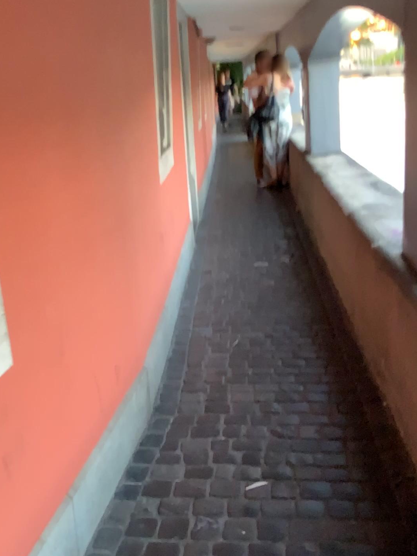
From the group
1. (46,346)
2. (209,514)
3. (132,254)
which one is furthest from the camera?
(132,254)

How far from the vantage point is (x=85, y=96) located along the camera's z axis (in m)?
1.93

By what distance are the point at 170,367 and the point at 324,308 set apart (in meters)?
1.17

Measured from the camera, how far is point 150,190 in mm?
3058

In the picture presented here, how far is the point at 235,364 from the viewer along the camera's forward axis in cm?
307

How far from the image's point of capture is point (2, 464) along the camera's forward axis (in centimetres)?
144

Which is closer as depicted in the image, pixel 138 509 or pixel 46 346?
pixel 46 346

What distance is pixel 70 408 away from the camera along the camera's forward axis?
6.04 feet

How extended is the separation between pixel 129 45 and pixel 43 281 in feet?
4.30

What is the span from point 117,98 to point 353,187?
2345mm

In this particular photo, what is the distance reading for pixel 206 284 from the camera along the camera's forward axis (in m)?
4.34

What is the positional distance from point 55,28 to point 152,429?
157 centimetres

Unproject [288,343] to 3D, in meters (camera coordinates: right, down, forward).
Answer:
(0.42, 0.35, 3.29)

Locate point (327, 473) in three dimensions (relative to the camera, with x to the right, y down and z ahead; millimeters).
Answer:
(414, 684, 2182)

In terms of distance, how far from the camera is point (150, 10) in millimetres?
3261

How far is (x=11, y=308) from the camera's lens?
1473 mm

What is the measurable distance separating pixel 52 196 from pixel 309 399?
151cm

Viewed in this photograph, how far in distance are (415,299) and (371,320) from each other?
25.9 inches

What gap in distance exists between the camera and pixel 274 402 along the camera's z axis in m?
2.69

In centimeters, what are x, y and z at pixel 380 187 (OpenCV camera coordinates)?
(113, -60, 411)

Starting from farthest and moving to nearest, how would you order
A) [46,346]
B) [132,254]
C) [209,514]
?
[132,254], [209,514], [46,346]
